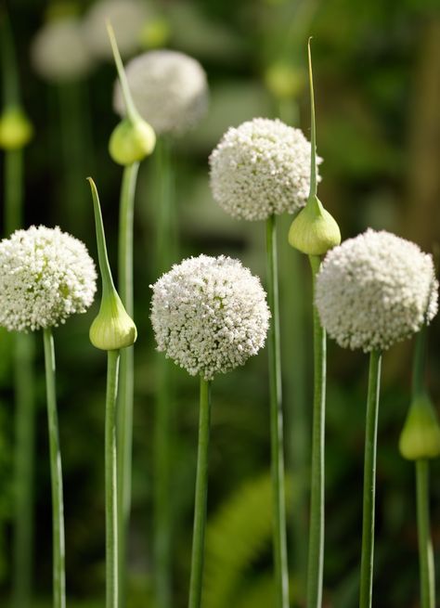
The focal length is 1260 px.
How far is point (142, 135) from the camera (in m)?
0.773
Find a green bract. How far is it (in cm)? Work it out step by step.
Pixel: (131, 141)
Opposite edges: (112, 158), (149, 126)
Span in the image = sqrt((149 - 112)^2 + (158 - 126)^2) = 49 px
True span ≈ 3.0 cm
Distance = focal length * true span / span in the image = 1260 * 3.0 / 49 = 77.1 cm
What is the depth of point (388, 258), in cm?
62.2
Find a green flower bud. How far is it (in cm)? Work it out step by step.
Pixel: (110, 307)
Opposite edges: (90, 177), (116, 348)
Span in the image = sqrt((116 - 90)^2 + (348 - 177)^2) = 173 px
True span ≈ 8.9 cm
Distance = focal length * true span / span in the image = 1260 * 8.9 / 173 = 64.8 cm
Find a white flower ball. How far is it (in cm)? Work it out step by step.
Pixel: (209, 315)
Opposite edges: (187, 259), (229, 369)
Span in the image = sqrt((229 - 187)^2 + (369 - 259)^2) = 118 px
True span ≈ 6.0 cm
Distance = focal length * true span / span in the image = 1260 * 6.0 / 118 = 64.1 cm
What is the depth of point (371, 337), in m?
0.617
